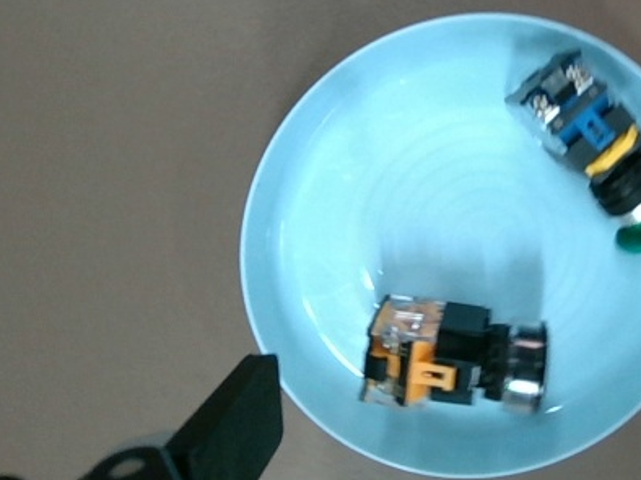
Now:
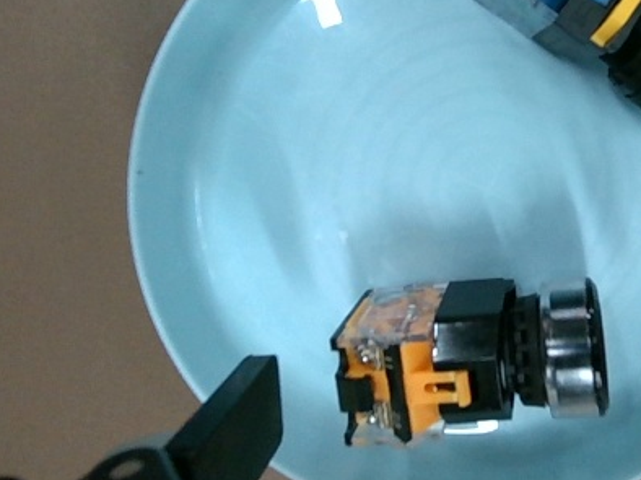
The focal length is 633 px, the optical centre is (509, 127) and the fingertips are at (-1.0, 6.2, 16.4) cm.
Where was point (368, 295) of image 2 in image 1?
[387, 299]
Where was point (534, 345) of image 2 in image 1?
[501, 359]
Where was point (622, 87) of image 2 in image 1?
[597, 197]
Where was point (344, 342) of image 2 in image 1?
[374, 331]
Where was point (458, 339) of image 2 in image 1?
[452, 345]
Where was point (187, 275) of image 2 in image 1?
[267, 261]
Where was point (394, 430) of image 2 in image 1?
[395, 397]
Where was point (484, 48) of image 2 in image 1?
[507, 145]
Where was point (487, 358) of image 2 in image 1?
[469, 362]
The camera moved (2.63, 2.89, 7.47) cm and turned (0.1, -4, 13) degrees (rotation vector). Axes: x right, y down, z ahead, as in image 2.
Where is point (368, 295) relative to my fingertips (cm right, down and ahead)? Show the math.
Match in image 1: (387, 299)
Lens distortion: small
Without the rotation = (387, 299) rotated by (-0.1, 4, -13) degrees = (473, 317)
Parallax in x = 473 - 368 = 105 px
Pixels from centre = 473 - 509 = -36 px
Depth = (focal length · move right - pixels from centre · move ahead) / parallax = (633 · 2.63 - (-36) · 7.47) / 105 = (1664.79 - (-268.92)) / 105 = 1933.71 / 105 = 18.4 cm
Right of the camera = (x - centre x) · depth / focal length = (368 - 509) · 18.4 / 633 = -4.1 cm
Down from the camera = (y - centre y) · depth / focal length = (295 - 127) · 18.4 / 633 = 4.9 cm
Offset = (right, down, depth) - fingertips = (-4.1, 4.9, 18.4) - (-1.0, 6.2, 16.4) = (-3.1, -1.3, 2.0) cm
If I closed now, would that point be between the fingertips? no
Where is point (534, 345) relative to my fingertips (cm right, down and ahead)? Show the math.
Match in image 1: (501, 359)
Lens distortion: small
Without the rotation = (501, 359) rotated by (-0.1, 4, -13) degrees = (598, 352)
Parallax in x = 598 - 534 = 64 px
Pixels from centre = 598 - 509 = 89 px
Depth = (focal length · move right - pixels from centre · move ahead) / parallax = (633 · 2.63 - 89 · 7.47) / 64 = (1664.79 - 664.83) / 64 = 999.96 / 64 = 15.6 cm
Right of the camera = (x - centre x) · depth / focal length = (534 - 509) · 15.6 / 633 = 0.6 cm
Down from the camera = (y - centre y) · depth / focal length = (345 - 127) · 15.6 / 633 = 5.4 cm
Offset = (right, down, depth) - fingertips = (0.6, 5.4, 15.6) - (-1.0, 6.2, 16.4) = (1.6, -0.8, -0.8) cm
If I closed now, would that point be between the fingertips? yes
